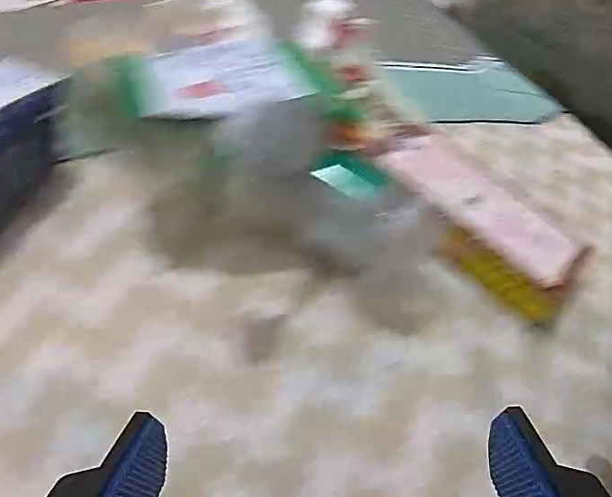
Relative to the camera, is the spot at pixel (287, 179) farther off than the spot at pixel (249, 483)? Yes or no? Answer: yes
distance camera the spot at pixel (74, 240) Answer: 22.2 cm
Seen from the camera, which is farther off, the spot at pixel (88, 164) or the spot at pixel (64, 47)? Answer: the spot at pixel (64, 47)
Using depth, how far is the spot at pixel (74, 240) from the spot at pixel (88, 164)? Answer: 5.5 cm
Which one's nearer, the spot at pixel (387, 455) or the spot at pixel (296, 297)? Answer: the spot at pixel (387, 455)
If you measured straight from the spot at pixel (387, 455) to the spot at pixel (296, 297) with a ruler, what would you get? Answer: 7.5 cm
